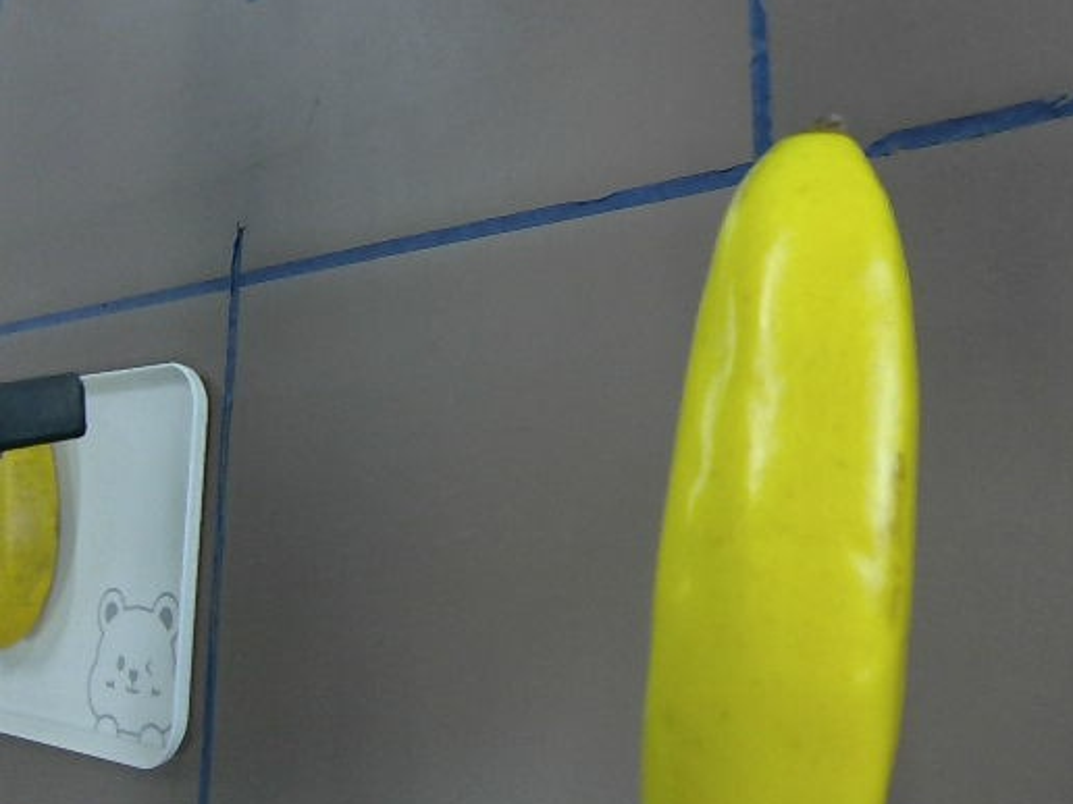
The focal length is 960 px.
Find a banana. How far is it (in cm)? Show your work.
Location: (787, 530)
Edge pixels: (668, 490), (912, 509)
Apparent span = sqrt((912 - 668)^2 + (509 - 490)^2) = 245 px
Real span ≈ 3.3 cm
Distance from the camera = focal length * real span / apparent span = 960 * 3.3 / 245 = 12.9 cm
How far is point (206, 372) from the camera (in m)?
0.66
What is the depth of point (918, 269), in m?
0.40
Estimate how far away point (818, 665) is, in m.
0.12
